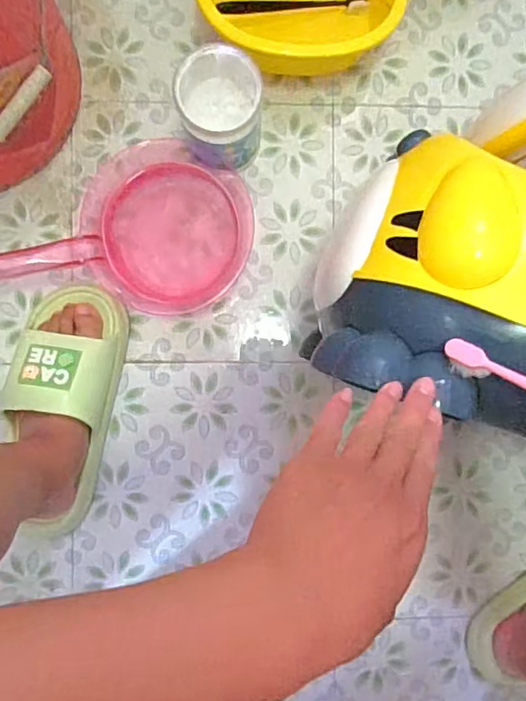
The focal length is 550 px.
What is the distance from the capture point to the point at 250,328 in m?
0.635

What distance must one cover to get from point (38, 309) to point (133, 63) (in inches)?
11.94

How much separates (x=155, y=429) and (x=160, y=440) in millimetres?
13

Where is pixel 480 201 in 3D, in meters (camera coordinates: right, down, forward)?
(0.142, -0.097, 0.357)

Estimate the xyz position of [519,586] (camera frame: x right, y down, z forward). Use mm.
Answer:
(301, 277, 641)

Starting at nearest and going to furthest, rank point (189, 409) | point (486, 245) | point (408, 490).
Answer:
point (408, 490) → point (486, 245) → point (189, 409)

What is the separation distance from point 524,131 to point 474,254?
120 mm

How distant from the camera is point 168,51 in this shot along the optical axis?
64.0 cm

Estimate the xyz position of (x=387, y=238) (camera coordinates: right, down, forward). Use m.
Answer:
(0.086, -0.078, 0.381)

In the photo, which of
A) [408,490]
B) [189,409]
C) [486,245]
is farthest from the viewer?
[189,409]

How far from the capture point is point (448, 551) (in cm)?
64.7

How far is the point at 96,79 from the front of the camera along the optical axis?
0.636m

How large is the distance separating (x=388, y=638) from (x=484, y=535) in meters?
0.166

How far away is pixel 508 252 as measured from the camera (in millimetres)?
340

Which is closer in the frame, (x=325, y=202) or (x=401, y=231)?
(x=401, y=231)

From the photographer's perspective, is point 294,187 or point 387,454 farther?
point 294,187

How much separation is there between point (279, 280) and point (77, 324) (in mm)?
228

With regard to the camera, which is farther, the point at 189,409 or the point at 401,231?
the point at 189,409

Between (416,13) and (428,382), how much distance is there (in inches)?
20.97

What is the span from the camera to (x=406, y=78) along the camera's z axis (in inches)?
25.44

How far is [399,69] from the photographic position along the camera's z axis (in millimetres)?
646

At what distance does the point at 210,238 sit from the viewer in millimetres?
608

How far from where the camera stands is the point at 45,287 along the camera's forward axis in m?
0.628
